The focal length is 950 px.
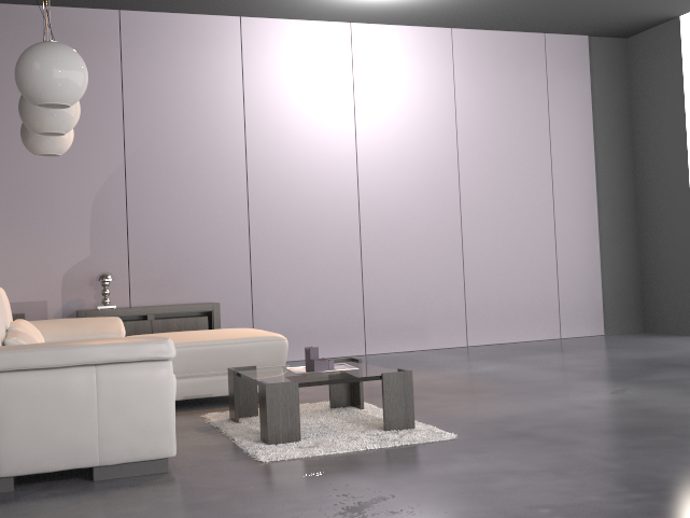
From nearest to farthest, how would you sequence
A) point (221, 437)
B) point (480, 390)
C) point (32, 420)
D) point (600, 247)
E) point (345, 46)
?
point (32, 420), point (221, 437), point (480, 390), point (345, 46), point (600, 247)

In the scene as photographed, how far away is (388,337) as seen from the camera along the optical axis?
28.3 feet

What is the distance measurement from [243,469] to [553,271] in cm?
586

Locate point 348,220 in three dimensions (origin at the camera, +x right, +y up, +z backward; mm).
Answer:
(33, 347, -8540)

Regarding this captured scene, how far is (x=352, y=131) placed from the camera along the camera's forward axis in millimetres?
8572

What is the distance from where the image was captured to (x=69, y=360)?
3.75 m

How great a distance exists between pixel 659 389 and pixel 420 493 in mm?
2623

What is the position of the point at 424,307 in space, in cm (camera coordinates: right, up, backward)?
(73, -44, -874)

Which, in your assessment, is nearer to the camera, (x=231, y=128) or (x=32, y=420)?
(x=32, y=420)

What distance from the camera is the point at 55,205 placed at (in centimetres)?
781

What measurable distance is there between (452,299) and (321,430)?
4415 millimetres

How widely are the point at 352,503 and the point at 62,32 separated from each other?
5.84 m

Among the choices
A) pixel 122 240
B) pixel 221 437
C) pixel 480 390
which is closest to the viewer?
pixel 221 437

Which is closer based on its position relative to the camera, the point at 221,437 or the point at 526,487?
the point at 526,487

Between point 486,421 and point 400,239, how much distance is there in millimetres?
4175

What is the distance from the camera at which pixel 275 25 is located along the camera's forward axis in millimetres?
8388

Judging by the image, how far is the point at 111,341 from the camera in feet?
12.6

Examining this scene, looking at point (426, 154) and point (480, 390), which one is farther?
point (426, 154)

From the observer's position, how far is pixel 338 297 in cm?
849

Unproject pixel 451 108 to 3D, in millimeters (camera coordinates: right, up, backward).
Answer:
(1001, 1416, -8871)

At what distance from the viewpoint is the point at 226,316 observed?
820cm

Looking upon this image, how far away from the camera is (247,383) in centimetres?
515

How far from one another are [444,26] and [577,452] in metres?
5.86
